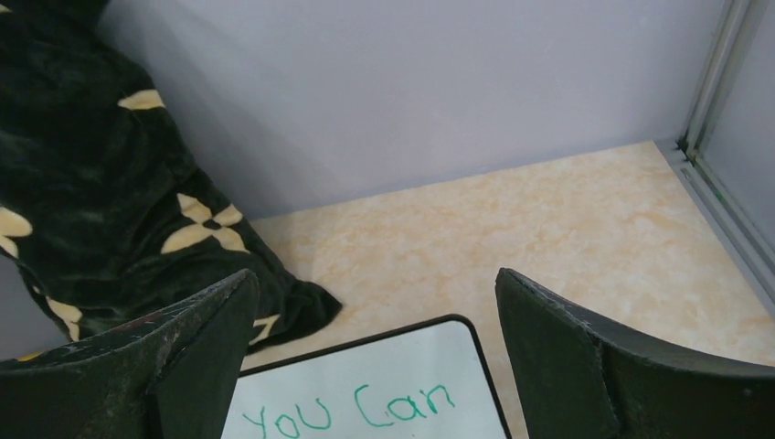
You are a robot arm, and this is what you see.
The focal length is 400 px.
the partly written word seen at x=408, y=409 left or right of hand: right
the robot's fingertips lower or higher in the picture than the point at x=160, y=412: higher
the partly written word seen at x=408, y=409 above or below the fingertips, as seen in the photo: below
